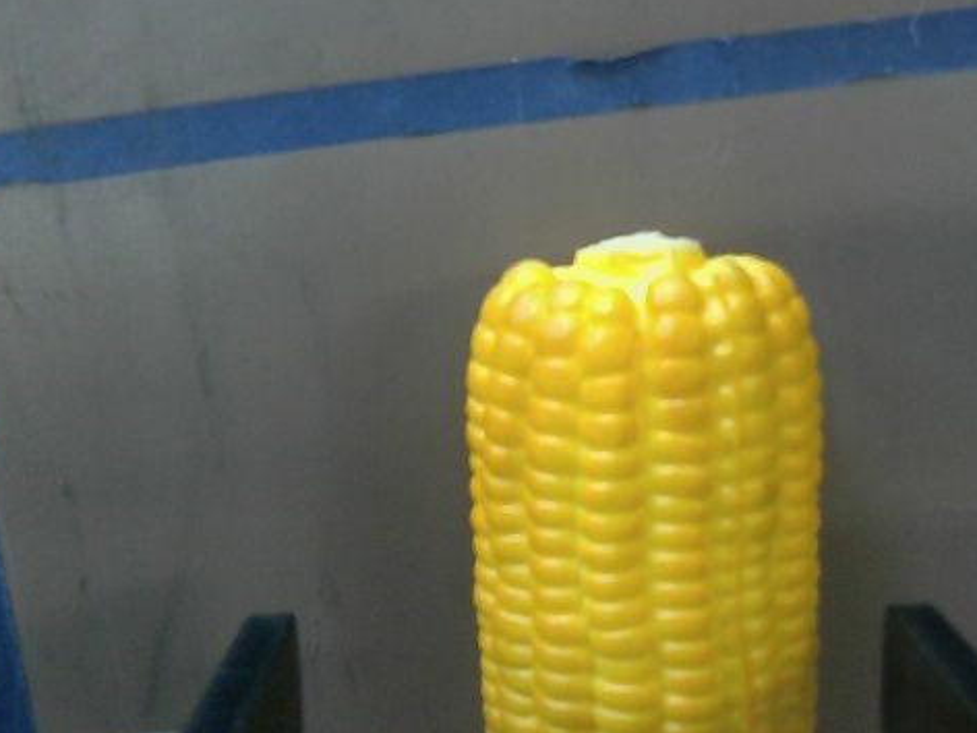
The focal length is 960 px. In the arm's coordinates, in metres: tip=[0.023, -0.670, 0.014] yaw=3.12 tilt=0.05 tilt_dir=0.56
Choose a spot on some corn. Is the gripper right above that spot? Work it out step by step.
Corn: at (642, 377)
Spot straight below the gripper: (582, 633)
Error right in the picture ~ 0.007 m
Error up in the picture ~ 0.051 m
Picture right, in the arm's axes = (cos(yaw), sin(yaw)) = (cos(3.12), sin(3.12)) = (-1.000, 0.022)
Picture up, in the arm's axes = (-sin(yaw), cos(yaw)) = (-0.022, -1.000)
Move = error right * picture right + error up * picture up = 0.007 * (-1.000, 0.022) + 0.051 * (-0.022, -1.000) = (-0.008, -0.051) m
Goal = tip + move = (0.023, -0.670) + (-0.008, -0.051) = (0.015, -0.721) m
Distance to move = sqrt((-0.008)**2 + (-0.051)**2) = 0.052 m
Lined up (within 0.02 m)? 0.052 >= 0.02, so no
